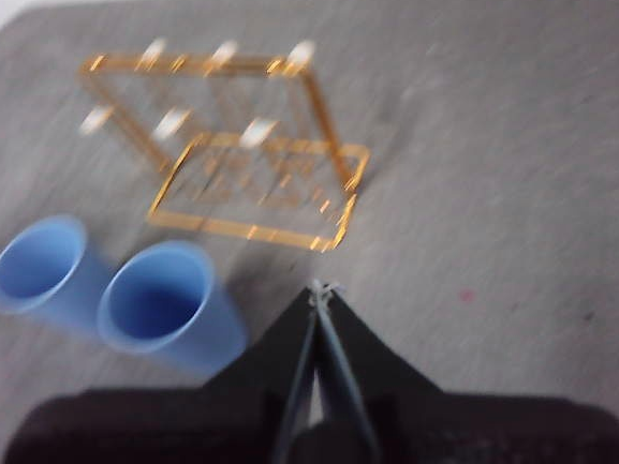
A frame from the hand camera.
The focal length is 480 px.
What's the lateral misalignment of the cups near [39, 265] relative to the jaws? I need it in cm. 25.3 cm left.
I'd like the distance from the camera to the cups near [39, 265]. I need it in cm. 43.5 cm.
